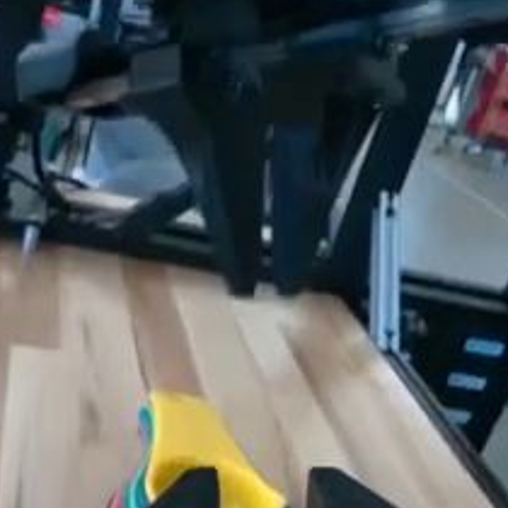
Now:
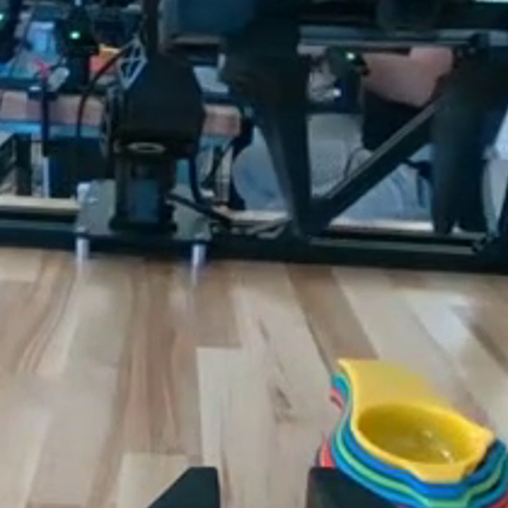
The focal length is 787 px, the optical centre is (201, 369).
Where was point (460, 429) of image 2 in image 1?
[254, 491]
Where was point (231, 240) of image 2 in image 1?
[66, 226]
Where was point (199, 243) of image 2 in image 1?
[33, 224]
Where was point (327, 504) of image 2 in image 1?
on the gripper
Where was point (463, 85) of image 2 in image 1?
moved
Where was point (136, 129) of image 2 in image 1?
out of view
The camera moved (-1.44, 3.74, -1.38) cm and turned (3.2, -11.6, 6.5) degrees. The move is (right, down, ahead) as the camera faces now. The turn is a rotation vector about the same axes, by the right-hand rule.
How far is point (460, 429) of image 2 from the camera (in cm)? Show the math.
In image 1: (254, 491)
Lens distortion: small
Corrected for the turn = (254, 491) rotated by (-3.2, 11.6, -6.5) degrees = (437, 525)
Parallax in y = 525 - 429 = 96 px
Pixels from centre = 525 - 369 = 156 px
Depth = (focal length * move down - pixels from centre * move ahead) / parallax = (787 * 3.74 - 156 * (-1.38)) / 96 = (2943.38 - (-215.28)) / 96 = 3158.66 / 96 = 32.9 cm
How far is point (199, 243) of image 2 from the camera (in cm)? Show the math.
In image 1: (33, 224)
Lens distortion: small
Corrected for the turn = (33, 224) rotated by (-3.2, 11.6, -6.5) degrees = (183, 282)
Parallax in y = 282 - 243 = 39 px
Pixels from centre = 282 - 369 = -87 px
Depth = (focal length * move down - pixels from centre * move ahead) / parallax = (787 * 3.74 - (-87) * (-1.38)) / 39 = (2943.38 - 120.06) / 39 = 2823.32 / 39 = 72.4 cm
